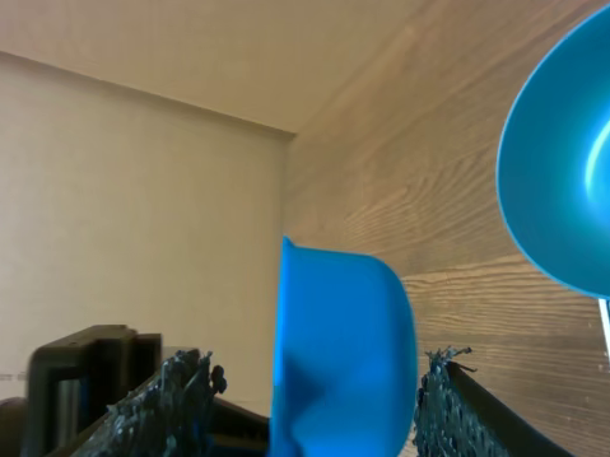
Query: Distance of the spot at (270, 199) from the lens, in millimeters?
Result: 948
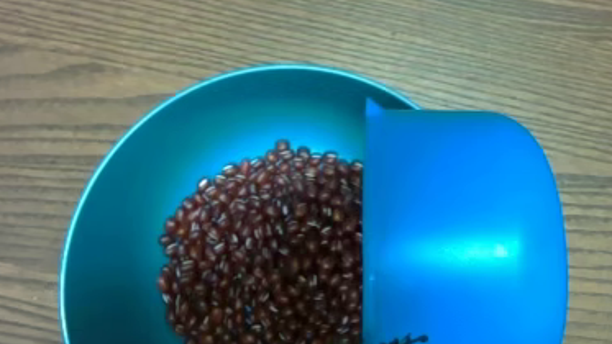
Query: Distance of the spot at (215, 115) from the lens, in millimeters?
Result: 234
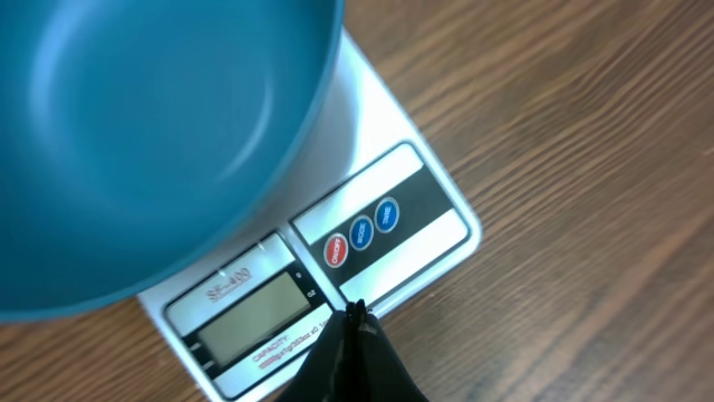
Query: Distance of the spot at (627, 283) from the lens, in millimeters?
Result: 178
